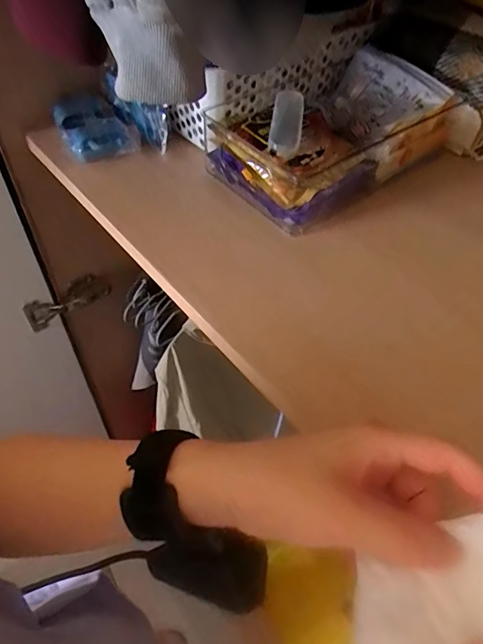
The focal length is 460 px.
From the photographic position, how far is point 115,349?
0.77 meters

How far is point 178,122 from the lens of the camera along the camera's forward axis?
1.599 feet

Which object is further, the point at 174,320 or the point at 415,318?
the point at 174,320

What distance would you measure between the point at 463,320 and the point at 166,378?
16.75 inches

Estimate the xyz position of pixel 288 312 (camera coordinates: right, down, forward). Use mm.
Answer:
(44, -10, 435)

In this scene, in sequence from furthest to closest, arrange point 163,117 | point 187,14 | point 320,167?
point 163,117, point 320,167, point 187,14

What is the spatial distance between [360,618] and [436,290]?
32.8 centimetres

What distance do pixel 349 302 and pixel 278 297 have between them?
0.07m

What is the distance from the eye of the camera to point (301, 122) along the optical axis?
0.42 meters

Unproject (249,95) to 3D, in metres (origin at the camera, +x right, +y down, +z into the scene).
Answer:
(0.008, -0.225, 0.449)

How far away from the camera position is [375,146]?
16.44 inches

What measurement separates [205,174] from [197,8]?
0.632ft

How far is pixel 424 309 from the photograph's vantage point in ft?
1.47

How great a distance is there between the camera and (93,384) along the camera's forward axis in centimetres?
81.5

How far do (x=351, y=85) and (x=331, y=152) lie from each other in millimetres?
153

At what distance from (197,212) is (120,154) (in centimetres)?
10.3

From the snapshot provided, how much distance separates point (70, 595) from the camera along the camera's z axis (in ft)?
1.43

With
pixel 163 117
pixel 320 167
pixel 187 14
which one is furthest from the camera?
pixel 163 117

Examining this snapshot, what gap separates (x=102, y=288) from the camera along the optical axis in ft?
2.31

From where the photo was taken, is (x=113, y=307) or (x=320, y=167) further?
(x=113, y=307)

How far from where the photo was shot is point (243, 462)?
0.22m

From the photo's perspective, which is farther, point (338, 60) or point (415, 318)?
point (338, 60)

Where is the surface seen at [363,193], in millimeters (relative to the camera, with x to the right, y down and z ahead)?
(116, -122, 433)
